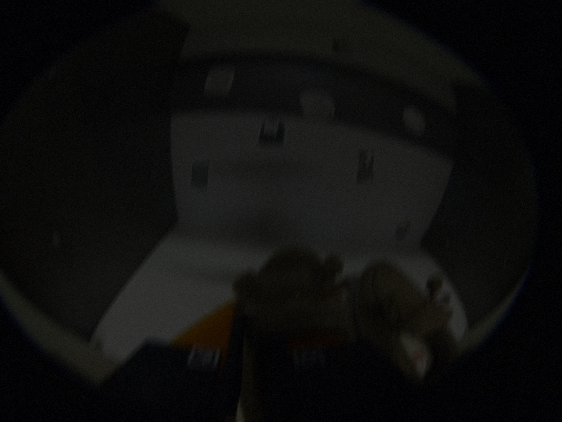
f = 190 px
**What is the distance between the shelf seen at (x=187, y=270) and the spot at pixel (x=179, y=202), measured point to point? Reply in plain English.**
About 14.7 cm, straight-line.

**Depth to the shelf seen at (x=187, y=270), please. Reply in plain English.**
21.1 cm, roughly.

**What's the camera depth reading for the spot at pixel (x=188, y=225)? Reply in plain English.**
It's roughly 30.5 cm from the lens.

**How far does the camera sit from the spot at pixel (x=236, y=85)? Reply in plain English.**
The depth is 19.8 cm.

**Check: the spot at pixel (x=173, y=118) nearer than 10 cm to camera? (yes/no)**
no

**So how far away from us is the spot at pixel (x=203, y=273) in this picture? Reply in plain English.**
The camera is 21.3 cm from the spot at pixel (x=203, y=273).

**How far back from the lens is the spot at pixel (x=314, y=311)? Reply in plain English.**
Around 9.5 cm.

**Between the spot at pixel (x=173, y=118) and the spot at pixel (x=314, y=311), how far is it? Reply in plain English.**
They're about 30.7 cm apart.

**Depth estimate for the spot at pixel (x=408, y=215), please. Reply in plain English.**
I'd say 29.6 cm.

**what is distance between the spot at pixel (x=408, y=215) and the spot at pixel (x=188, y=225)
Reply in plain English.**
Best guess: 40.9 cm.

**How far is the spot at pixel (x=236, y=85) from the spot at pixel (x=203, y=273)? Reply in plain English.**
Best guess: 29.2 cm.

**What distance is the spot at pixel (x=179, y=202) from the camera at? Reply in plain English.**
Its depth is about 29.4 cm.

